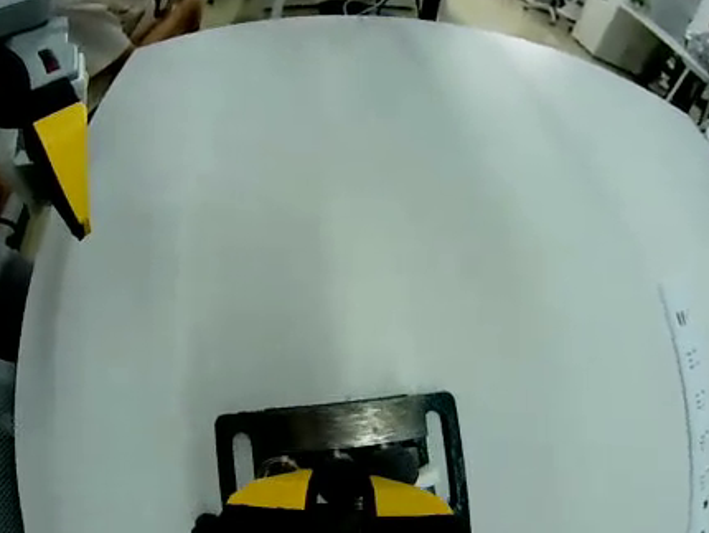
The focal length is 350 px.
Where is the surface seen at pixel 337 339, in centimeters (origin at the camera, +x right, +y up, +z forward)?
(-1.0, -4.2, 20.1)

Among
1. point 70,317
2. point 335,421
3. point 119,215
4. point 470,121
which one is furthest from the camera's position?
point 470,121

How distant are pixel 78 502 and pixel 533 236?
15.05 inches

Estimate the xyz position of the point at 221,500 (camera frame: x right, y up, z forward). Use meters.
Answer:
(-0.072, -0.127, 0.150)

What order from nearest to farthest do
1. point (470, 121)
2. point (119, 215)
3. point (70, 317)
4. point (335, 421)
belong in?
point (335, 421) → point (70, 317) → point (119, 215) → point (470, 121)

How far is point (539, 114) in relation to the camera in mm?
333

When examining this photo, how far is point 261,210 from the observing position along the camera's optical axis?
239mm

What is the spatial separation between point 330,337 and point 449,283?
0.09m

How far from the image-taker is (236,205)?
24.0 centimetres

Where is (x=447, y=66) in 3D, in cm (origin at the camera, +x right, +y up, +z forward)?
(11.1, 23.8, 35.5)

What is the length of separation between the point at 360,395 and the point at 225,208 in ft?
0.52

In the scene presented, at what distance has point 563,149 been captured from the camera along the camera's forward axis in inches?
12.16

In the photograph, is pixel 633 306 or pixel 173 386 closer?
pixel 173 386

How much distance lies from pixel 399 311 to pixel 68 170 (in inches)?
7.34

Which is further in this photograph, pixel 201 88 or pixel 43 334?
pixel 201 88

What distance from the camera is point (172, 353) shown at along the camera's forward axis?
7.40 inches

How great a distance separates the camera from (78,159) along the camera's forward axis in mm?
80

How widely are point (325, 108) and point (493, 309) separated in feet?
0.73

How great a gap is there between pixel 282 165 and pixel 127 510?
0.874ft

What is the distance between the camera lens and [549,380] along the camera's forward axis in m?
0.20

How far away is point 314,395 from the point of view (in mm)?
185

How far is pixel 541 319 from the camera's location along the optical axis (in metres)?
0.22

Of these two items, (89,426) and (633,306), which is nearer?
(89,426)
